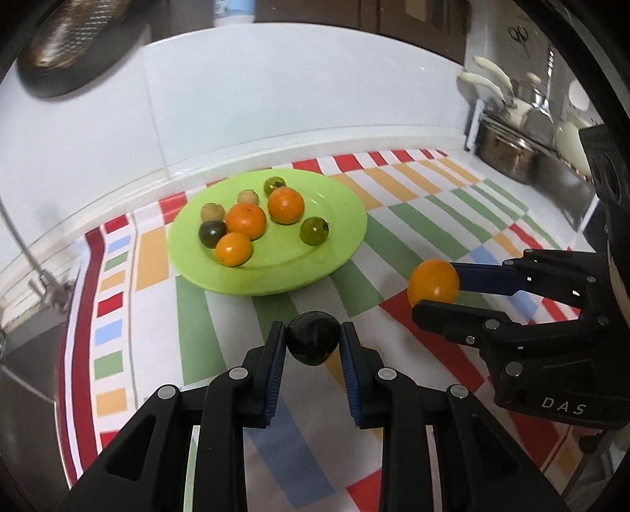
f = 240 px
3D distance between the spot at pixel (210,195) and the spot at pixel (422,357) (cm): 29.9
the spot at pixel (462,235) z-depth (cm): 26.3
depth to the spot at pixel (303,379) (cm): 15.5
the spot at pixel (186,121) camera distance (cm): 24.5
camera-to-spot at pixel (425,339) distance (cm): 17.2
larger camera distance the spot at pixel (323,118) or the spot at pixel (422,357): spot at pixel (323,118)
